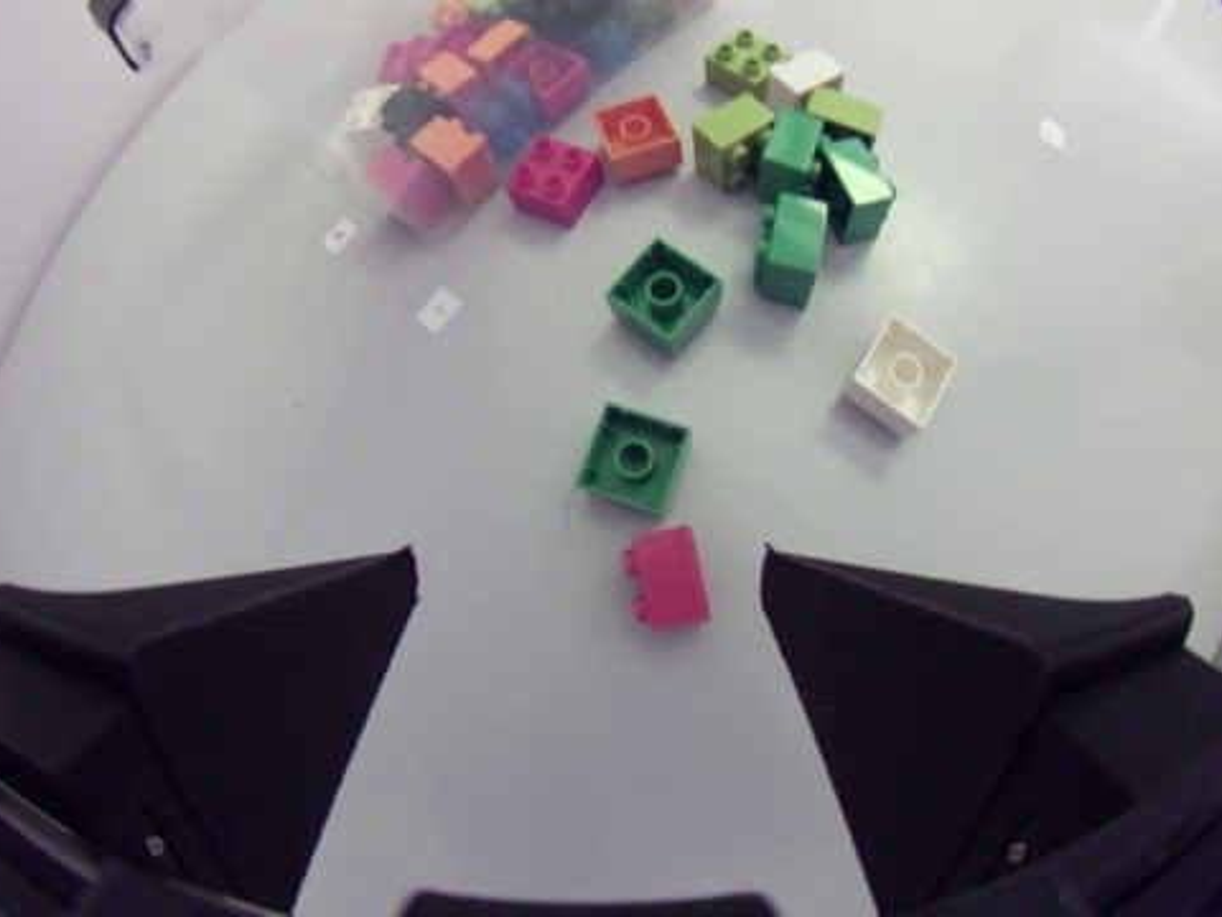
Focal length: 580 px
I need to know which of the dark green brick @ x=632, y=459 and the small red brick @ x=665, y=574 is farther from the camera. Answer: The dark green brick
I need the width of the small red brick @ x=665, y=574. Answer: About 2.1 centimeters
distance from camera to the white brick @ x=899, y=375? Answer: About 18.5 centimeters
